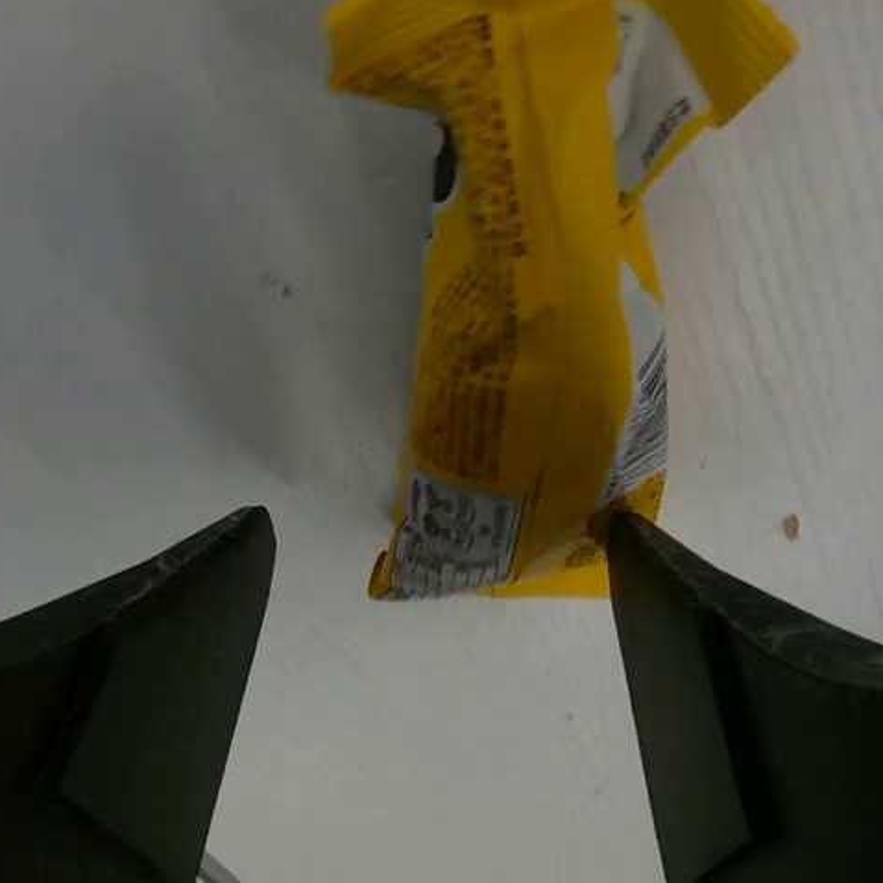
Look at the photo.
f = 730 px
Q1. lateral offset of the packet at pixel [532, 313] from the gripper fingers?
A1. 1.6 cm right or so.

